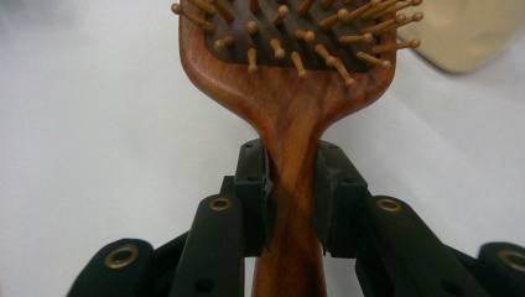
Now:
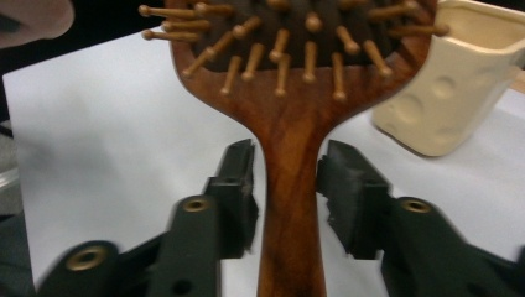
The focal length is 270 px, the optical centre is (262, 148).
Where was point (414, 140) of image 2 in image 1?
[439, 51]
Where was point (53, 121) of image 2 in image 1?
out of view
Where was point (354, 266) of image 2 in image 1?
hidden
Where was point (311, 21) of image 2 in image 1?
moved
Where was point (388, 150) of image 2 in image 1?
[404, 64]
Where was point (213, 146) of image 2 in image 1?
hidden
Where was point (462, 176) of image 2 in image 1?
[487, 98]
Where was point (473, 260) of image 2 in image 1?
on the gripper
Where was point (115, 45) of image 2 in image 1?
out of view
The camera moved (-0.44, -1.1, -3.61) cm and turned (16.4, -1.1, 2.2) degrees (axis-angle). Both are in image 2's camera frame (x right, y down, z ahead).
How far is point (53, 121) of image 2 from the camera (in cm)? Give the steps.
In image 1: out of view, so can't triangulate
Depth by eye ≈ 32.6 cm
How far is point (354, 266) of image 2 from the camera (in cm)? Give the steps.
In image 1: hidden, so can't triangulate
Depth by eye ≈ 19.2 cm
